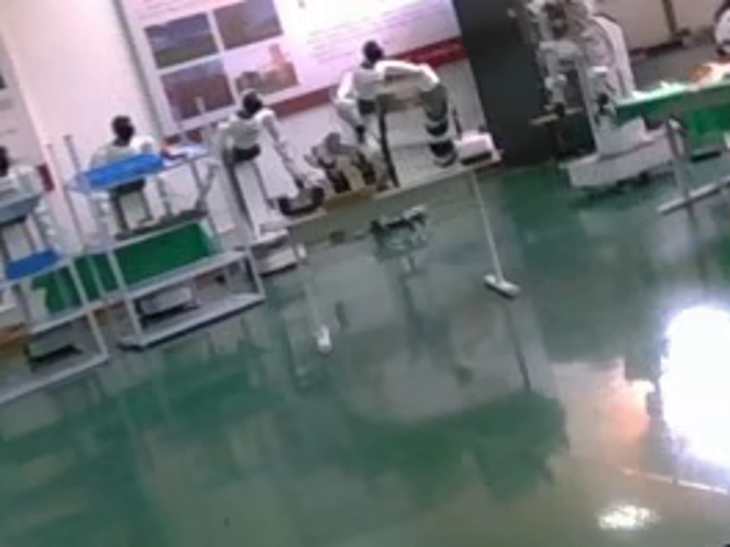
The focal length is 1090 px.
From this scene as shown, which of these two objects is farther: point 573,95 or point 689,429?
point 573,95

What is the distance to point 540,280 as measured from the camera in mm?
5391

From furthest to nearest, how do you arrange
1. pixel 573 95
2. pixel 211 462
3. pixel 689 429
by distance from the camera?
pixel 573 95, pixel 211 462, pixel 689 429

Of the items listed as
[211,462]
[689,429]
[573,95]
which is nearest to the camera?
[689,429]

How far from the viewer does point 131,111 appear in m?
7.79

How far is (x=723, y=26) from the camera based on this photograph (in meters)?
6.41

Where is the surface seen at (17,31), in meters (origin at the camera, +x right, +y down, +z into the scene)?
(-2.414, -1.679, 7.488)

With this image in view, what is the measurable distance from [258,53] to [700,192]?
3481mm

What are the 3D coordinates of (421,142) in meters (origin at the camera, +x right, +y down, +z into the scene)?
(0.255, -0.606, 5.158)

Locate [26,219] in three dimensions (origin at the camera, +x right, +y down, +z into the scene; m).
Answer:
(-2.125, -0.338, 6.699)

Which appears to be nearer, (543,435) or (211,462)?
(543,435)

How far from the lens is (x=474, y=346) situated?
460.1cm

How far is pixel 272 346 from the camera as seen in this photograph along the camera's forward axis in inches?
220.68

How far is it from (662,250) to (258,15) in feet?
12.99

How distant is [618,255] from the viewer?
5.38 meters

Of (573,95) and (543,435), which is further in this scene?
(573,95)

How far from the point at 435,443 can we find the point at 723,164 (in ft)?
11.86

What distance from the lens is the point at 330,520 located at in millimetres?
3250

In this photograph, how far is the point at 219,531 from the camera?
3409 millimetres

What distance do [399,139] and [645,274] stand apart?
128.6cm

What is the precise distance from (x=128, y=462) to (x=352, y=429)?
3.391 ft

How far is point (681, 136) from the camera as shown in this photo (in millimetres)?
6169

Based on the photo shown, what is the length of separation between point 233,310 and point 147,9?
97.52 inches
